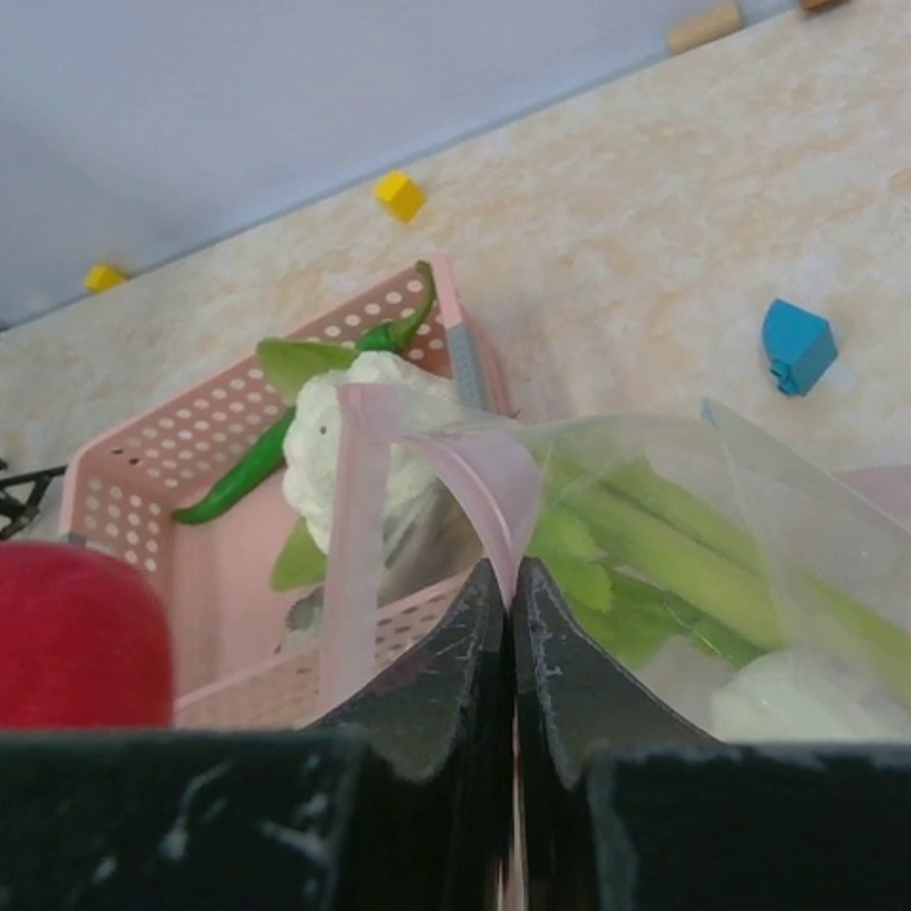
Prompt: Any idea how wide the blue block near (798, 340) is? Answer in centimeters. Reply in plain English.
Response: To grasp the blue block near (798, 340), the gripper must open about 3.2 cm.

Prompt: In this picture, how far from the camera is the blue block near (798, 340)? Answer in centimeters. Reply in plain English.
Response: Relative to the camera, the blue block near (798, 340) sits at a depth of 39.7 cm.

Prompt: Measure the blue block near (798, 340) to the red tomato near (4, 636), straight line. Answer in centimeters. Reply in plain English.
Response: The distance separating the blue block near (798, 340) and the red tomato near (4, 636) is roughly 34.6 cm.

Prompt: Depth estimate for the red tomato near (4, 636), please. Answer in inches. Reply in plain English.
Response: From the lens, the red tomato near (4, 636) is about 6.0 in away.

